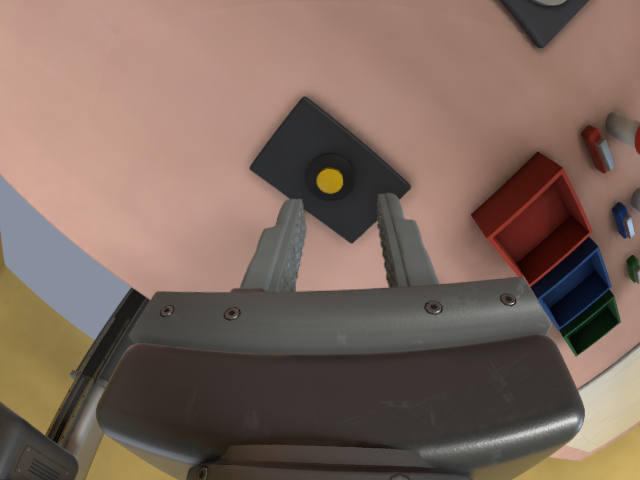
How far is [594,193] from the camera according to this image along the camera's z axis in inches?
7.00

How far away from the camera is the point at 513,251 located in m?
0.21

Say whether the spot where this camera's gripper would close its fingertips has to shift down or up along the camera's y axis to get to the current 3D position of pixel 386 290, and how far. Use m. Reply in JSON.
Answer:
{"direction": "down", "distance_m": 0.028}

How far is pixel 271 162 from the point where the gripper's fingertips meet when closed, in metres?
0.06

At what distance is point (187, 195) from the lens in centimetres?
21.0

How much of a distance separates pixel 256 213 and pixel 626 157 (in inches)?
12.33

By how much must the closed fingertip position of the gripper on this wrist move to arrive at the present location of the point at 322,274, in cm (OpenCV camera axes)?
(-0.9, 4.2, 7.8)

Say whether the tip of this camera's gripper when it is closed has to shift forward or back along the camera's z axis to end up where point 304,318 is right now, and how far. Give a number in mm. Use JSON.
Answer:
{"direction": "back", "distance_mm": 92}

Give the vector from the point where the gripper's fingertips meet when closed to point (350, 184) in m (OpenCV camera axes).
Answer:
(0.008, -0.020, 0.025)

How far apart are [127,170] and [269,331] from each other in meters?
0.21

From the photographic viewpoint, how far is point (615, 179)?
168 millimetres

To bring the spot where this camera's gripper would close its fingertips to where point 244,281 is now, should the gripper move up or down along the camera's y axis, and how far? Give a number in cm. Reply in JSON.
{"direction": "down", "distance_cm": 3.0}

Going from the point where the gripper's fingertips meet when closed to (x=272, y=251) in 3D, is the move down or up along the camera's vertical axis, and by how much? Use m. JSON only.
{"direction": "down", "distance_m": 0.019}

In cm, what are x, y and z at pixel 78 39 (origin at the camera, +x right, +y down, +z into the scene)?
(-18.1, -15.0, 14.0)

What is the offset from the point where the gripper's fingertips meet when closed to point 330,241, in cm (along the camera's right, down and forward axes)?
(-0.4, 1.6, 6.0)

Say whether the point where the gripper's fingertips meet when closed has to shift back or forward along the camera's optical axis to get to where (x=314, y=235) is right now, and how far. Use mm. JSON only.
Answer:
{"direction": "forward", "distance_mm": 59}

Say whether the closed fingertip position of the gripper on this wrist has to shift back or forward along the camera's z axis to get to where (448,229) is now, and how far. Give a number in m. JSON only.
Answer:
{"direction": "forward", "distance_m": 0.047}

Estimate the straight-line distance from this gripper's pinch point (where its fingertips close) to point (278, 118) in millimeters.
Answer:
72

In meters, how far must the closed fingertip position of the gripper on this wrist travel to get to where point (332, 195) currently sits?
0.03

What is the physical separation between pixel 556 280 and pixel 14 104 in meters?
0.51
